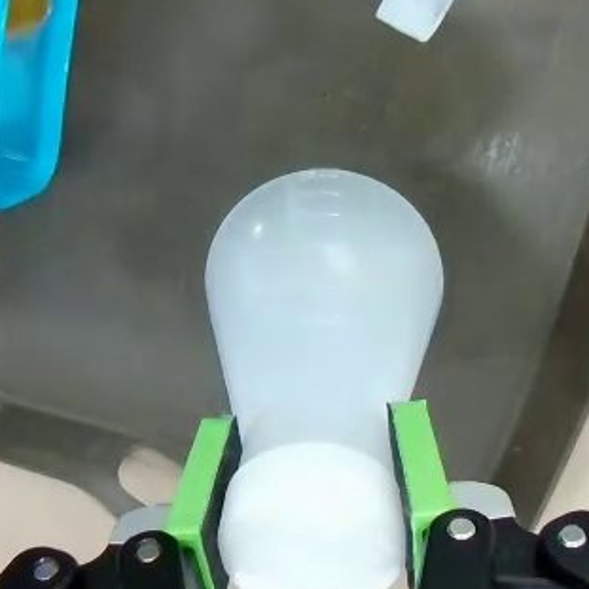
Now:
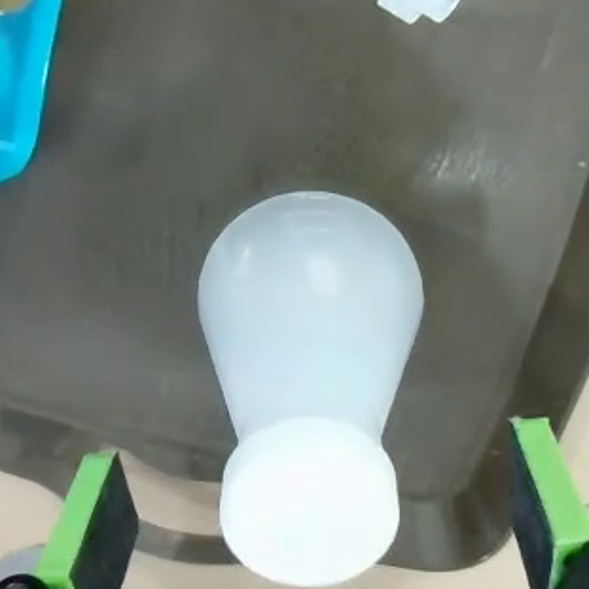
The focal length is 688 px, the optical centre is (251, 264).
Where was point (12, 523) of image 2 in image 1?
[51, 521]
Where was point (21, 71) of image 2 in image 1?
[38, 93]
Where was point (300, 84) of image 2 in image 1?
[310, 93]
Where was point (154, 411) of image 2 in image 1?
[183, 413]
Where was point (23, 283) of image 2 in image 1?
[53, 293]
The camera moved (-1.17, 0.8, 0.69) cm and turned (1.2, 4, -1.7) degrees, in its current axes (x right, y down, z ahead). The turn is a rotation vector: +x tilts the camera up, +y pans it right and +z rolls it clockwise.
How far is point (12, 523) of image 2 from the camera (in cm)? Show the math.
Same point in image 1: (51, 521)
Lens distortion: too large to triangulate
Depth ≈ 32.5 cm
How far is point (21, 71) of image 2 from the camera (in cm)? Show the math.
Same point in image 1: (38, 93)
Lens distortion: too large to triangulate
Depth ≈ 22.5 cm
